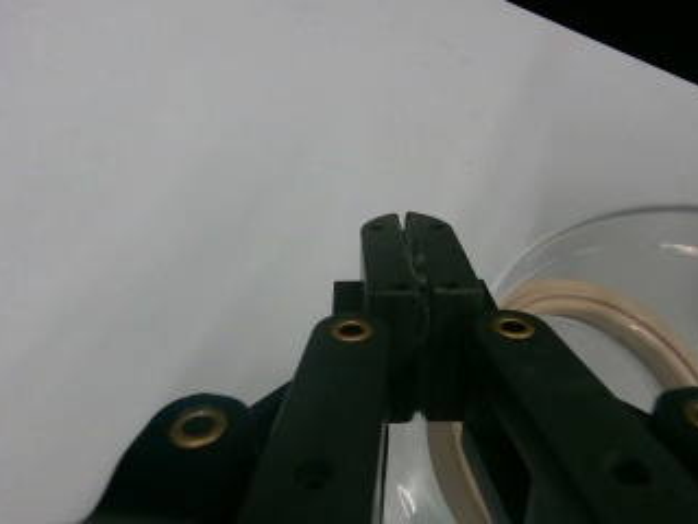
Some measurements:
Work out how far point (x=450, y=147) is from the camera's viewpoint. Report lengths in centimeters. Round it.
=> Close to 29 centimeters.
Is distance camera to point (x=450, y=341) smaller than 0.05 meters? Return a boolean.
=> false
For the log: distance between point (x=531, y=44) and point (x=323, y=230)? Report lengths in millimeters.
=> Estimated: 254 millimeters.
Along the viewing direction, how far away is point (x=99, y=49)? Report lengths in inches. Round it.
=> Depth: 11 inches.
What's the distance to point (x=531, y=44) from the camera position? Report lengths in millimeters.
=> It's roughly 366 millimeters from the lens.
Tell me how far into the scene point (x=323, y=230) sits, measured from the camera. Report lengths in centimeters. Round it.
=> It's 24 centimeters away.
